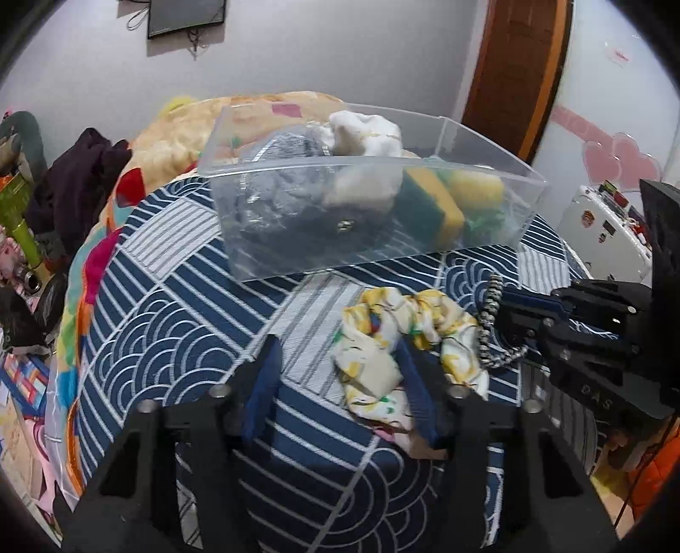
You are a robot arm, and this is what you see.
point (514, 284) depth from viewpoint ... 0.178 metres
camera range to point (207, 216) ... 0.182 metres
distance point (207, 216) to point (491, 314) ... 0.212 metres
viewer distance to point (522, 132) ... 1.323 metres
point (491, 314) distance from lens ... 0.137 metres
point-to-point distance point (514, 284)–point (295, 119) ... 0.251 metres
